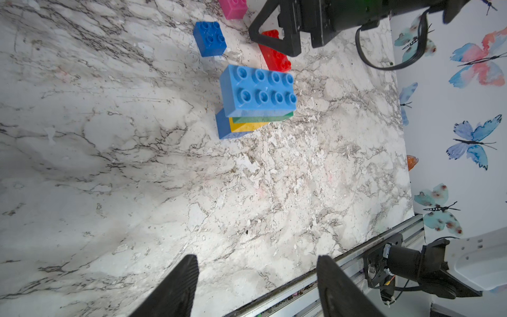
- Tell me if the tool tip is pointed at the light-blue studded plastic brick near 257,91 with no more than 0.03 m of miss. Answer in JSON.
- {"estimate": false}
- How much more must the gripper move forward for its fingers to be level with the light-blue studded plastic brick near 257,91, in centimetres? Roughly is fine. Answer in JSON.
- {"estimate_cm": 9}
